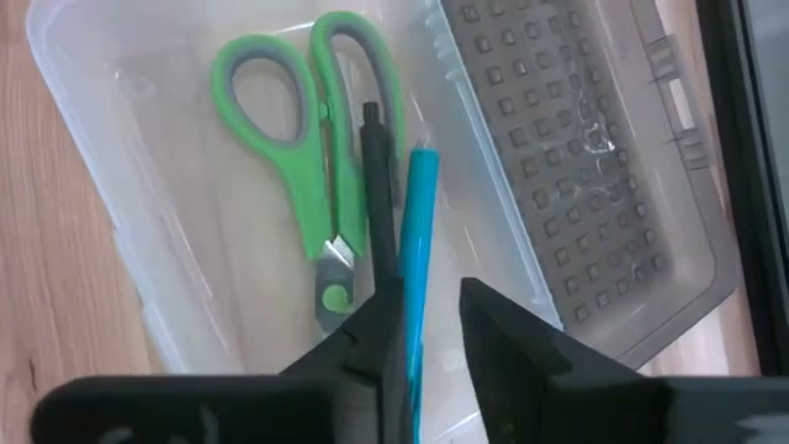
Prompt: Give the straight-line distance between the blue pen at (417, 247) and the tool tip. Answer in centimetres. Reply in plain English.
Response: Measured at the fingertips, my distance to the blue pen at (417, 247) is 5.7 cm.

